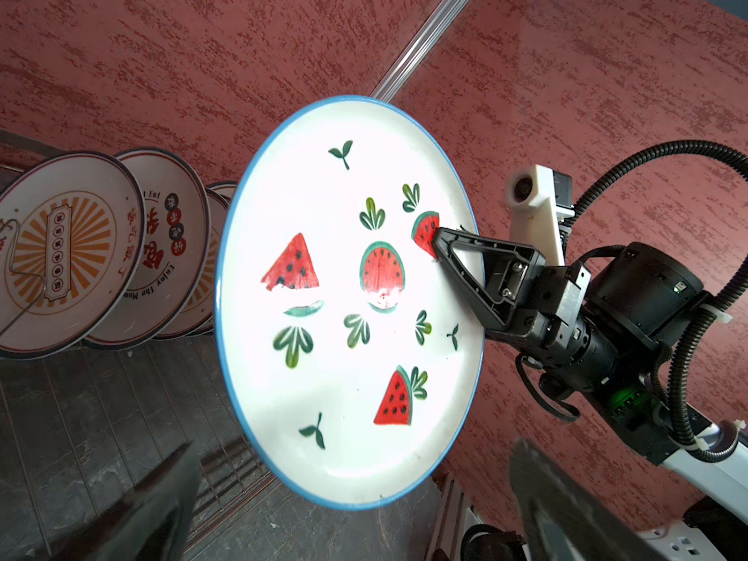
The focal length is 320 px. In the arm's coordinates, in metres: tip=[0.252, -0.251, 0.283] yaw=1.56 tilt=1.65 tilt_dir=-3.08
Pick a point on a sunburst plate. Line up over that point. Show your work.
Sunburst plate: at (54, 252)
Spot straight below the gripper: below the picture
Offset right in the picture ≈ -0.201 m
Offset up in the picture ≈ 0.211 m
Picture right, in the arm's axes = (cos(yaw), sin(yaw)) = (cos(1.56), sin(1.56)) = (0.011, 1.000)
Picture up, in the arm's axes = (-sin(yaw), cos(yaw)) = (-1.000, 0.011)
Move = offset right * picture right + offset up * picture up = -0.201 * (0.011, 1.000) + 0.211 * (-1.000, 0.011) = (-0.213, -0.199) m
Goal = tip + move = (0.252, -0.251) + (-0.213, -0.199) = (0.039, -0.450) m
Length of the move = sqrt((-0.213)^2 + (-0.199)^2) = 0.291 m
Already lined up (within 0.02 m)? 0.291 >= 0.02, so no
